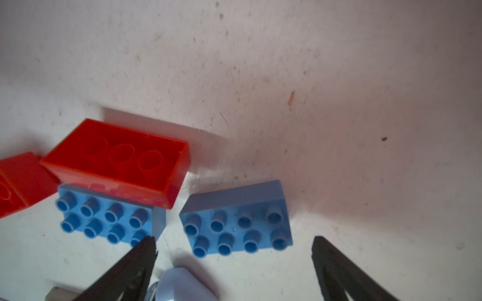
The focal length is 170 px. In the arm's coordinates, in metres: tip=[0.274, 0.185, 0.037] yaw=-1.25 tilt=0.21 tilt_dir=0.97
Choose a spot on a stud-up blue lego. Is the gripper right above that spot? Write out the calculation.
Stud-up blue lego: pixel (237, 219)
Where the gripper would land: (230, 235)
Offset right in the image ~ 0.003 m
Offset up in the image ~ 0.013 m
Image right, in the arm's axes = (cos(yaw), sin(yaw)) = (cos(-1.25), sin(-1.25)) = (0.315, -0.949)
Image up, in the arm's axes = (-sin(yaw), cos(yaw)) = (0.949, 0.315)
Move = offset right * image right + offset up * image up = 0.003 * (0.315, -0.949) + 0.013 * (0.949, 0.315) = (0.013, 0.001) m
Target = tip + move = (0.274, 0.185) + (0.013, 0.001) = (0.287, 0.186) m
Distance to move = sqrt(0.013**2 + 0.001**2) = 0.013 m
Lined up (within 0.02 m)? 0.013 < 0.02, so yes
